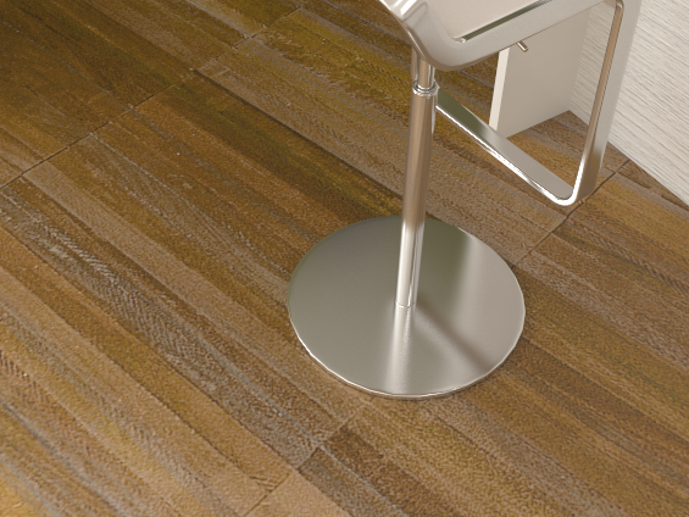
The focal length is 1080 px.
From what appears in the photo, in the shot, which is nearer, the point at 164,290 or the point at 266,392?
the point at 266,392

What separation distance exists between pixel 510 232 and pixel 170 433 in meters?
0.75

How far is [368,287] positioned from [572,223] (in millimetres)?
434

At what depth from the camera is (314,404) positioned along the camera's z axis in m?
1.79

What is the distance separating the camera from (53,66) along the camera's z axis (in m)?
2.39

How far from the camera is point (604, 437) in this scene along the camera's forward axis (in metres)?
1.76

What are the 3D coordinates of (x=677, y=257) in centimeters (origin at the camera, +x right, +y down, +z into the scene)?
(62, 0, 203)

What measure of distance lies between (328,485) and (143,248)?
608 millimetres

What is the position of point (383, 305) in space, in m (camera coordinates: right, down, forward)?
(0.07, 0.08, 1.92)

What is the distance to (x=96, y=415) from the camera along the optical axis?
176 cm

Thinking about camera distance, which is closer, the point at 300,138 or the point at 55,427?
the point at 55,427

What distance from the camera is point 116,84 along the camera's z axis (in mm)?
2351

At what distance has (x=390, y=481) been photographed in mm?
1695

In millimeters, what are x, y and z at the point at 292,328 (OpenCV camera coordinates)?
(-92, 122, 1895)

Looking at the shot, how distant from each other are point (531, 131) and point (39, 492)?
1.22 metres

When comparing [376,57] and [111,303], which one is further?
[376,57]

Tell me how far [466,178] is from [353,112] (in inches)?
11.9

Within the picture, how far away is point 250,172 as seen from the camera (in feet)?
7.11

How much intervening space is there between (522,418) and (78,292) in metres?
0.81

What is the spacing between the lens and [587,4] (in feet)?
4.42

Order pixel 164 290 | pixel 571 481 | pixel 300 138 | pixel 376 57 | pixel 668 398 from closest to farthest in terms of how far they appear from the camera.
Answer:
pixel 571 481 → pixel 668 398 → pixel 164 290 → pixel 300 138 → pixel 376 57

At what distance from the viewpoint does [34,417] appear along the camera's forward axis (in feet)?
5.77

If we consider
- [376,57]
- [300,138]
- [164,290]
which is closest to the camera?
[164,290]
